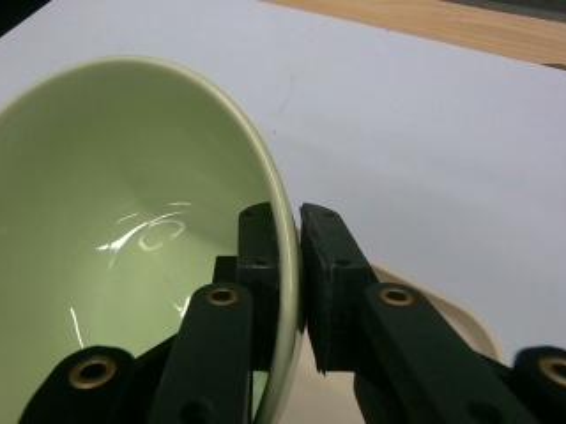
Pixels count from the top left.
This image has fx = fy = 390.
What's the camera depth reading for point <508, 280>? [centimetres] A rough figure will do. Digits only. 23
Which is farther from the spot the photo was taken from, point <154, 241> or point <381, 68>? point <381, 68>
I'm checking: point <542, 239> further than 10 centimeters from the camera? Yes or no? yes
